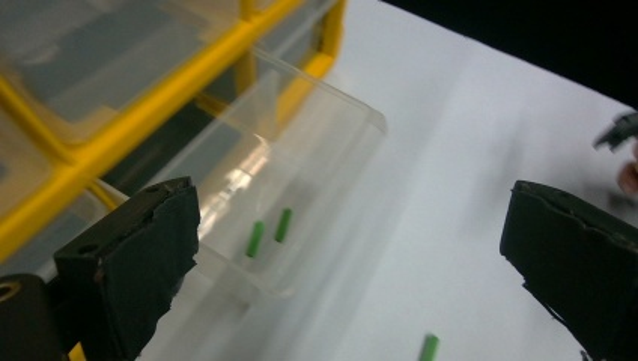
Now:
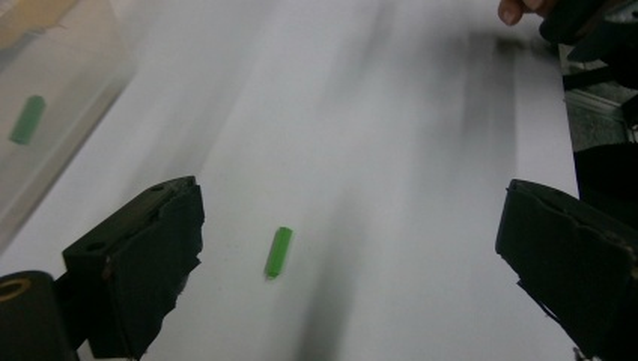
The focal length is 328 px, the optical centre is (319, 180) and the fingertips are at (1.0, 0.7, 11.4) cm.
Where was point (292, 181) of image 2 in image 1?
[438, 296]
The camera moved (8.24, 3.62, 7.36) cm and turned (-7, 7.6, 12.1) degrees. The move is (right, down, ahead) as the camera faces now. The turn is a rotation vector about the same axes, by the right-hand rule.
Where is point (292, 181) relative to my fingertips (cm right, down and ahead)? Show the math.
Same point in image 1: (438, 296)
Lens distortion: small
Corrected for the turn = (438, 296) rotated by (7, -7.6, -12.1) degrees = (404, 228)
Disparity in x = 404 - 292 = 112 px
Pixels from centre = 404 - 319 = 85 px
Depth = (focal length × move right - pixels from centre × move ahead) / disparity = (328 × 8.24 - 85 × 7.36) / 112 = (2702.72 - 625.6) / 112 = 2077.12 / 112 = 18.5 cm
Right of the camera = (x - centre x) × depth / focal length = (292 - 319) × 18.5 / 328 = -1.5 cm
Down from the camera = (y - centre y) × depth / focal length = (181 - 180) × 18.5 / 328 = 0.1 cm
Offset = (right, down, depth) - fingertips = (-1.5, 0.1, 18.5) - (1.0, 0.7, 11.4) = (-2.5, -0.6, 7.1) cm
Between the fingers? no
